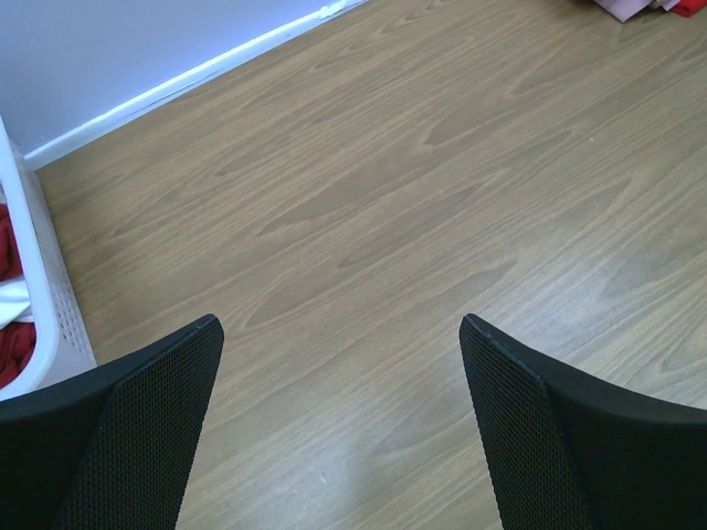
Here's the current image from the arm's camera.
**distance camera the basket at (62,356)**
28.7 cm

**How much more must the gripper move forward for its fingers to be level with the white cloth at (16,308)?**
12.2 cm

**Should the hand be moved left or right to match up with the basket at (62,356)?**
left

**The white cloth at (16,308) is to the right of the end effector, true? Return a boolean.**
false

